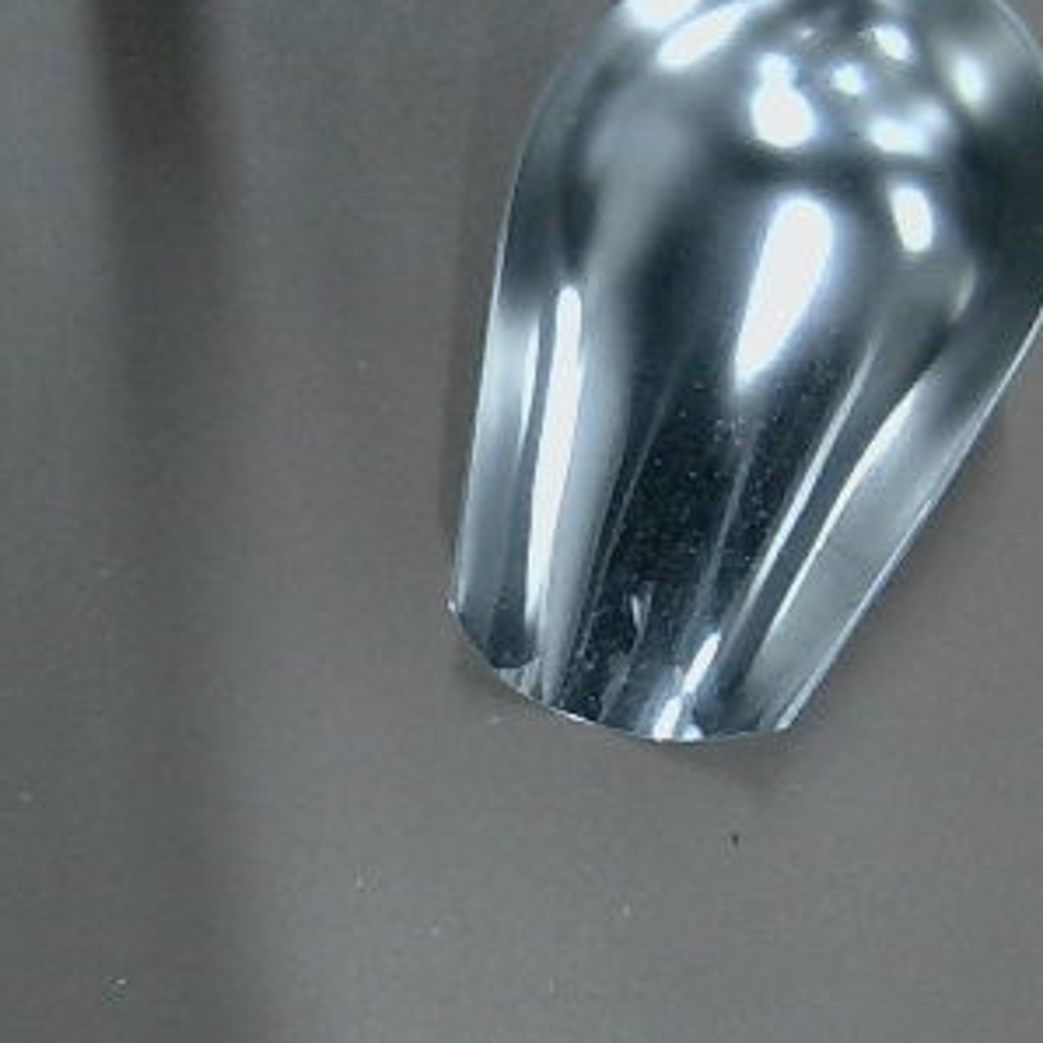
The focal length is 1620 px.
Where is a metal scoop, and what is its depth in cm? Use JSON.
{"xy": [789, 225], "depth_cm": 29.5}
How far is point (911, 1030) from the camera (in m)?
0.33
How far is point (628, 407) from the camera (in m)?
0.30
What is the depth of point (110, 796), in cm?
33.9
